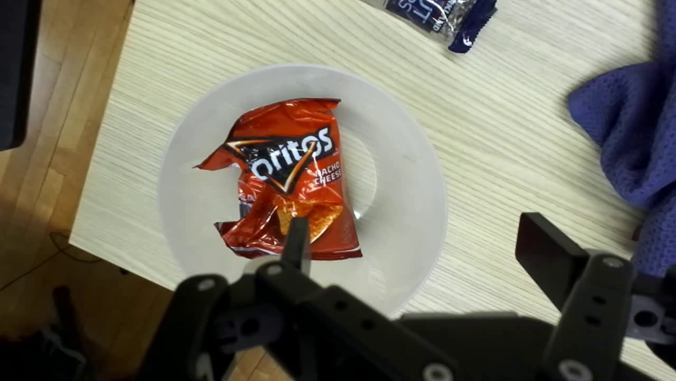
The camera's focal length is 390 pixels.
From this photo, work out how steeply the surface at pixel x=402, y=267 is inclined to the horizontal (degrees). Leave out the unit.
73

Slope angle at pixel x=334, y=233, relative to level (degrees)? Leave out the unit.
38

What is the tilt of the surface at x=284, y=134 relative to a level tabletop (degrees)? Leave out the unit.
39

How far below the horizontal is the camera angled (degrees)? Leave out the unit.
72

